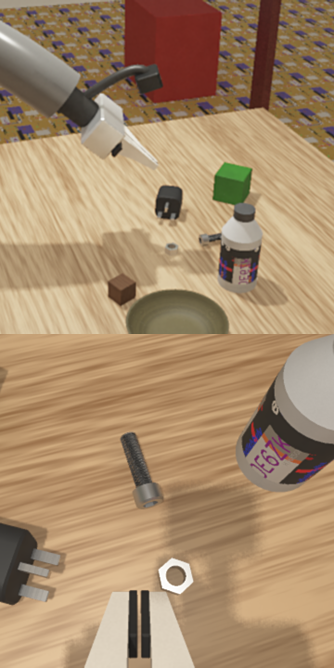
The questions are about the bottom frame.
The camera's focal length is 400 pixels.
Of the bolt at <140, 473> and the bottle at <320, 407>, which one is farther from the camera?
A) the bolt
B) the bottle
A
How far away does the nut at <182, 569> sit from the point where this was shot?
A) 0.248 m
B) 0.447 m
A
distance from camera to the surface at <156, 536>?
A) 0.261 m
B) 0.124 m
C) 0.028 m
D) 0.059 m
A
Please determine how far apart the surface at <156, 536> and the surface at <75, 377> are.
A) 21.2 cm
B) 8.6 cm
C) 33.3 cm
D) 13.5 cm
D
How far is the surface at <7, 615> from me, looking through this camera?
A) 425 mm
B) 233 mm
B
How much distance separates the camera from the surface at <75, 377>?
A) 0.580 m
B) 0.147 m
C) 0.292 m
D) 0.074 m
C
